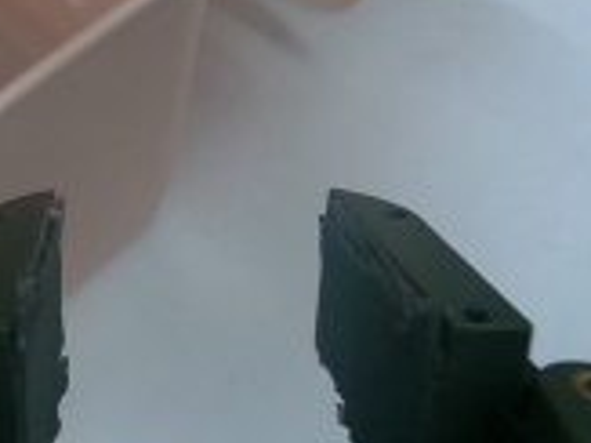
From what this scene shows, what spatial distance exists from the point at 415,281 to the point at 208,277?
0.182 m

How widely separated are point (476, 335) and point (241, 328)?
18.4cm

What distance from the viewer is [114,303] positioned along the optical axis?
0.249 metres

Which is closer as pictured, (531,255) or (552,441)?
(552,441)

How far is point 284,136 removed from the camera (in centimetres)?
29.0

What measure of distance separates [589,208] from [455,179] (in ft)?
0.154

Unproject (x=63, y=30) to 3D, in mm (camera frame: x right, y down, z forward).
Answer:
(-79, -65, 260)

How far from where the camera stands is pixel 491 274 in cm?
28.3

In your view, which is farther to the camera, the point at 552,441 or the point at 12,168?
the point at 12,168

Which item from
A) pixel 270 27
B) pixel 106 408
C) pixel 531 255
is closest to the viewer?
pixel 106 408

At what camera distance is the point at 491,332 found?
7.5 centimetres

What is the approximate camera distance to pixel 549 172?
30.6 centimetres

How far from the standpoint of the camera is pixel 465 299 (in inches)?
3.15

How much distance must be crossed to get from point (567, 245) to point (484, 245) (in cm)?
2.9

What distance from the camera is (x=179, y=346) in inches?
9.75

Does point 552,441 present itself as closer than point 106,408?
Yes

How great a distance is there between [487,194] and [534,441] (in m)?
0.230

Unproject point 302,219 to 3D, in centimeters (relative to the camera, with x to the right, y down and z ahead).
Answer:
(0.1, -0.1, 27.7)

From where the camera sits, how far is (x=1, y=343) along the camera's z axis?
0.070 m

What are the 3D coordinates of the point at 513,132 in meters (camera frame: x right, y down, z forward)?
(0.077, -0.033, 0.311)

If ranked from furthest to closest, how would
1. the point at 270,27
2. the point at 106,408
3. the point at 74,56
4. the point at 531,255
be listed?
1. the point at 270,27
2. the point at 531,255
3. the point at 106,408
4. the point at 74,56

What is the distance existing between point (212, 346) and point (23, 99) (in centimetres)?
13.4

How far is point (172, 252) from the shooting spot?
0.261 meters
